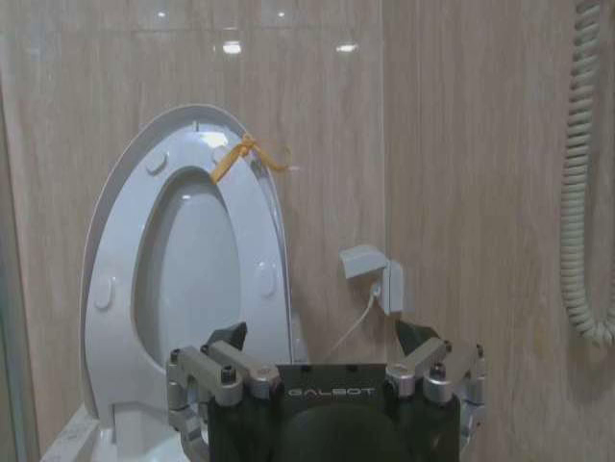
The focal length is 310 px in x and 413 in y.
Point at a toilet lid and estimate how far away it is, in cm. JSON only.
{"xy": [184, 260], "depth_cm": 62.6}
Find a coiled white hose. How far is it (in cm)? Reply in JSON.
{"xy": [594, 329], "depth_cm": 27.7}
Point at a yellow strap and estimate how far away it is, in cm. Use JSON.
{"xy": [248, 144], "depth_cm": 60.3}
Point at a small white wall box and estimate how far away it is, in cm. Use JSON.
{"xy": [363, 259], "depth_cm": 82.1}
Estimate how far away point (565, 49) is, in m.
0.331
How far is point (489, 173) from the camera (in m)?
0.452
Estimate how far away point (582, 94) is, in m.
0.276
